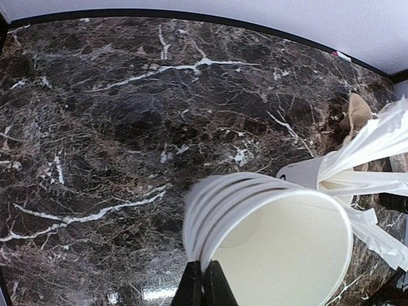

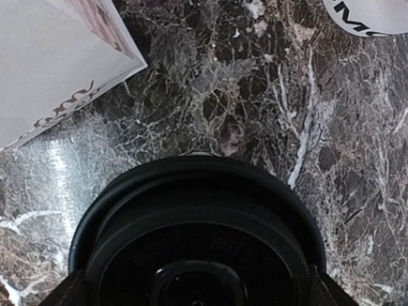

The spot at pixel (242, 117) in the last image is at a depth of 20 cm.
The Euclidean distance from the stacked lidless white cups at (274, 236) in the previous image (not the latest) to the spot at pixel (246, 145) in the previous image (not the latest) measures 21 cm.
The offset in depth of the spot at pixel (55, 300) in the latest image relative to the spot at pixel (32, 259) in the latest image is -14 cm.
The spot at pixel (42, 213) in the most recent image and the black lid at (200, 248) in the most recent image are 17 cm apart.
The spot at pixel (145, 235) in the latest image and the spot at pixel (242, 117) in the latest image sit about 13 cm from each other.
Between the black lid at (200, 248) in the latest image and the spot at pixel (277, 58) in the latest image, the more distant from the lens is the spot at pixel (277, 58) in the latest image.
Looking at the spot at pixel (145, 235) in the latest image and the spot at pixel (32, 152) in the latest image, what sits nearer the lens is the spot at pixel (145, 235) in the latest image.
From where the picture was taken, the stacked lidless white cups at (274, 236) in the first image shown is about 14 cm away.
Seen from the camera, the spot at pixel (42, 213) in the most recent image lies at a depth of 21 cm.
